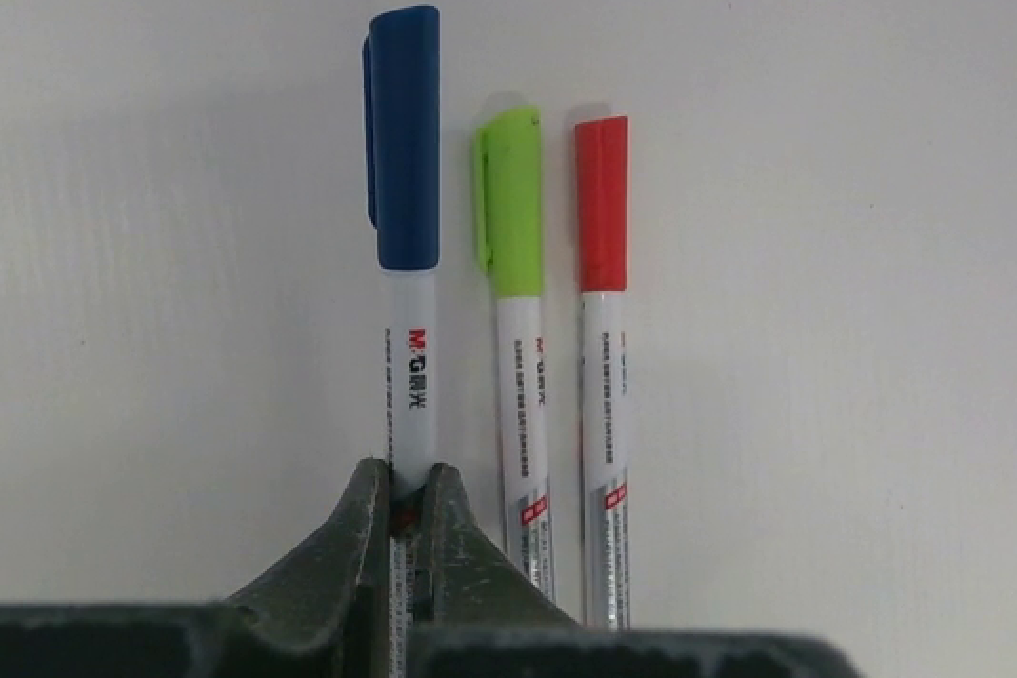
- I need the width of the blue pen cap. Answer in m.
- Somewhere near 0.013 meters.
